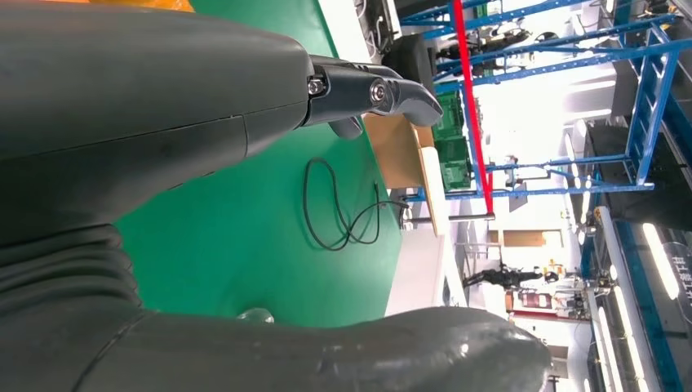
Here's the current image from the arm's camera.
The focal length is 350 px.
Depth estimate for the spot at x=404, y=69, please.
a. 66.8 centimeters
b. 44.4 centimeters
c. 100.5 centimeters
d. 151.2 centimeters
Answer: c.
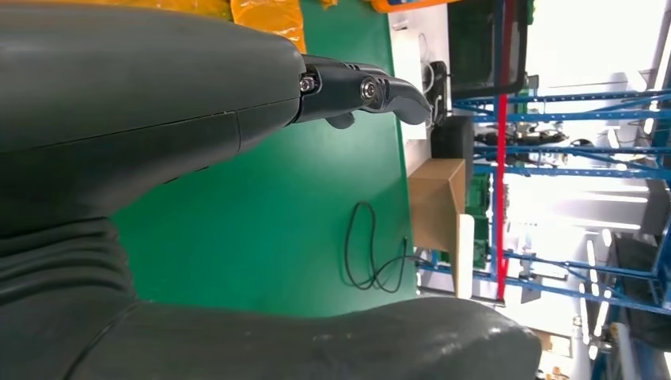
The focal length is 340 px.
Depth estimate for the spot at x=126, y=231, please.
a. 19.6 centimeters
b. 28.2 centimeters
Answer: b.
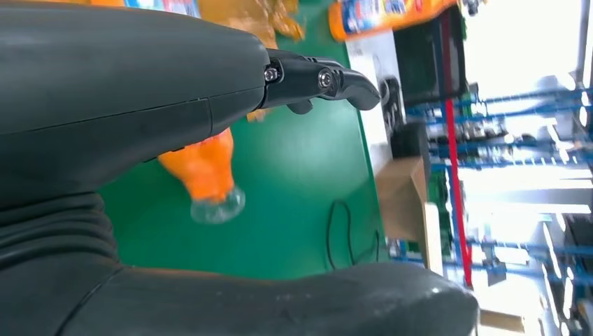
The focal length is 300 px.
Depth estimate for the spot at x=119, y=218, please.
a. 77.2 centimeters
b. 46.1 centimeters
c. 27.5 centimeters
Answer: c.
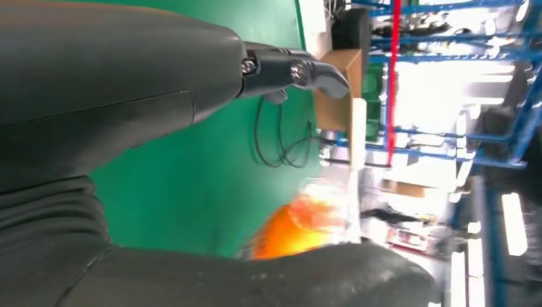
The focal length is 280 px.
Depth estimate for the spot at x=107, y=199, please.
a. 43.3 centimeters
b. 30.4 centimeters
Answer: b.
